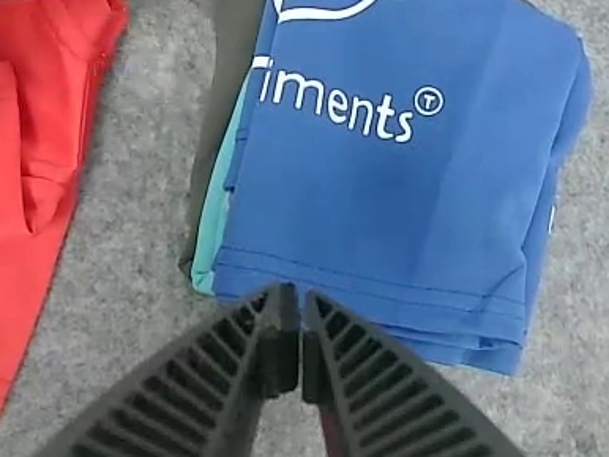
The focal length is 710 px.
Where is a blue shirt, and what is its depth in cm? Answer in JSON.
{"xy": [410, 142], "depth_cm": 28.9}
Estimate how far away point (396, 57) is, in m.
0.290
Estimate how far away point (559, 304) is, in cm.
37.4
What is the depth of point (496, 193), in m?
0.295
